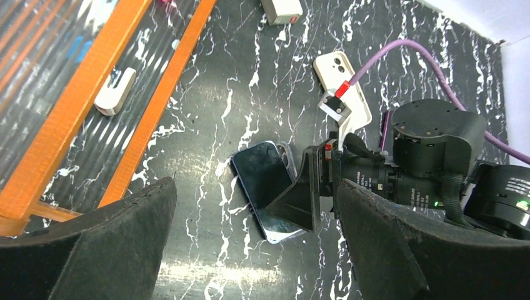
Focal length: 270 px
**For the phone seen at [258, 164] to reach the white clip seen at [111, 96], which vertical direction in the image does it need to move?**
up

**With the gripper not moving, is it right or left that the white clip must go in the image to align with it?**
right

**Compared with the white clip, is the phone further right or left in the photo?**
right

